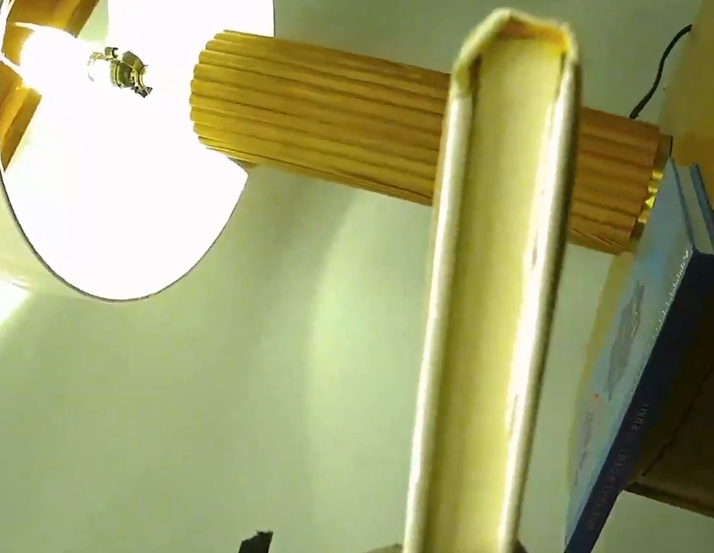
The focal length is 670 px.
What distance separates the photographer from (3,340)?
1024 millimetres

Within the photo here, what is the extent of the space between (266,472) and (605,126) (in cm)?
61.5

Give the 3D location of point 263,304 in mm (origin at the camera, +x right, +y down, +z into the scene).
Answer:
(-139, 35, 977)

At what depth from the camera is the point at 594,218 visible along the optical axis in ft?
1.79

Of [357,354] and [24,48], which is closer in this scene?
[24,48]

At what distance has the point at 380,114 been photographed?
581 mm

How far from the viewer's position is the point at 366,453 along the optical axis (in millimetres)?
874

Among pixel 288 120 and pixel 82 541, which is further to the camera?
pixel 82 541

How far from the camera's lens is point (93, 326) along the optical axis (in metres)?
1.01

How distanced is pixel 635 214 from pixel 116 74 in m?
0.52

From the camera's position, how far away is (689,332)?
0.28 m

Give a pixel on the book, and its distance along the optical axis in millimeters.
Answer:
(487,379), 100 millimeters

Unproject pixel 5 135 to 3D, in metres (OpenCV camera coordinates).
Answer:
(-0.585, -0.242, 1.132)

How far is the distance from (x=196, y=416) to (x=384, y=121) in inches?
21.24

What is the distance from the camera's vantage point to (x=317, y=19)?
45.38 inches

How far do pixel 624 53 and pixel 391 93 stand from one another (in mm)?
644

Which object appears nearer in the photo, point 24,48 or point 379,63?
point 379,63

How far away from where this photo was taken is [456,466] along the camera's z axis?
0.336ft
